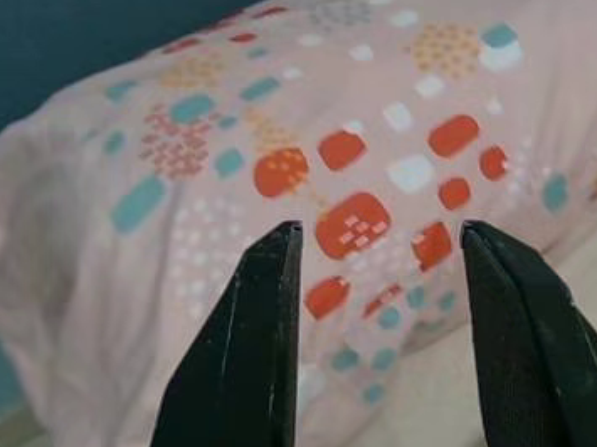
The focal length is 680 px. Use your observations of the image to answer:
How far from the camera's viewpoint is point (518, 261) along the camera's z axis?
9.5cm

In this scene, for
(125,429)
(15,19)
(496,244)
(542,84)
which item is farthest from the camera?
(15,19)

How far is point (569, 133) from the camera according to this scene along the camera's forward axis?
0.457 metres

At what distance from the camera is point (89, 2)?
23.43 inches

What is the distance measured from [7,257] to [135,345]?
0.198 m

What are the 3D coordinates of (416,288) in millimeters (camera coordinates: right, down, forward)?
(68, 37, 404)

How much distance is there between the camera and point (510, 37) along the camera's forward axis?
46.8cm

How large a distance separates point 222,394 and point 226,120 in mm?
360

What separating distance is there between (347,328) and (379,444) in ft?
0.251

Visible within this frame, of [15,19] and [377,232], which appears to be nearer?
[377,232]

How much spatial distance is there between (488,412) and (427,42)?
15.88 inches

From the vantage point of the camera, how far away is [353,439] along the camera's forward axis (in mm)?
417

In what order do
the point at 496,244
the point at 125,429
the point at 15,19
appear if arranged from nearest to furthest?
1. the point at 496,244
2. the point at 125,429
3. the point at 15,19

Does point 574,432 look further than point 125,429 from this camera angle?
No

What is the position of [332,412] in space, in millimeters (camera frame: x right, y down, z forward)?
(19, 106, 399)

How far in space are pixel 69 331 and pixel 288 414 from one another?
36.6 centimetres

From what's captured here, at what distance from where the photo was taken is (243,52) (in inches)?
18.81

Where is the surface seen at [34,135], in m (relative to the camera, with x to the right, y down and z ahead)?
(-0.190, -0.064, 0.496)

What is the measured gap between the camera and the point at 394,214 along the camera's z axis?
0.402 meters

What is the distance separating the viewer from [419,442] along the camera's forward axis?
0.411 m

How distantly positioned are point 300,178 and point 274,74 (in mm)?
89

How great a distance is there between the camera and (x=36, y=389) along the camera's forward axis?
0.531m

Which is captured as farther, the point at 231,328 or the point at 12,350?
the point at 12,350
